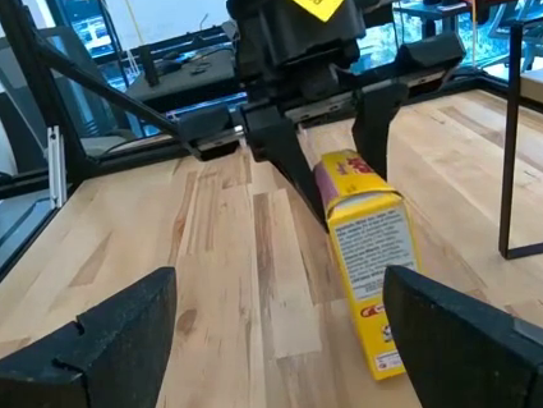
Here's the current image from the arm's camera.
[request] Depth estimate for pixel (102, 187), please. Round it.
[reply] About 70 cm from the camera.
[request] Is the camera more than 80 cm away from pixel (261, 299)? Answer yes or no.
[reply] No.
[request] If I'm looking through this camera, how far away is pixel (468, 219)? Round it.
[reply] 41 cm or so.
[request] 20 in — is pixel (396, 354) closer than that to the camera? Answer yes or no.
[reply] Yes.
